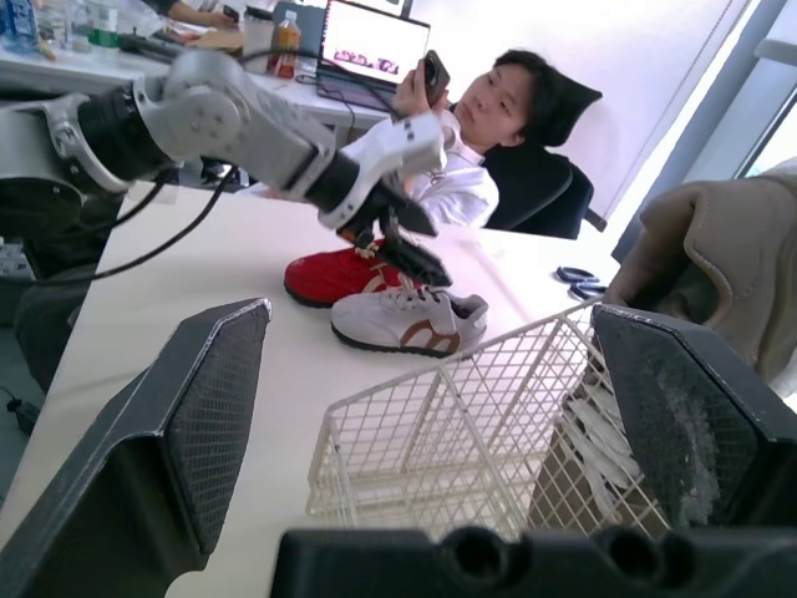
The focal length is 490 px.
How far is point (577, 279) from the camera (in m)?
0.771
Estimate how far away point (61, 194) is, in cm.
30.3
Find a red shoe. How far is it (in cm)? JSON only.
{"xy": [319, 279], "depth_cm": 52.8}
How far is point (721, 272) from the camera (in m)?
0.206
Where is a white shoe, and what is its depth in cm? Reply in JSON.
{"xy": [396, 320], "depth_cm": 49.3}
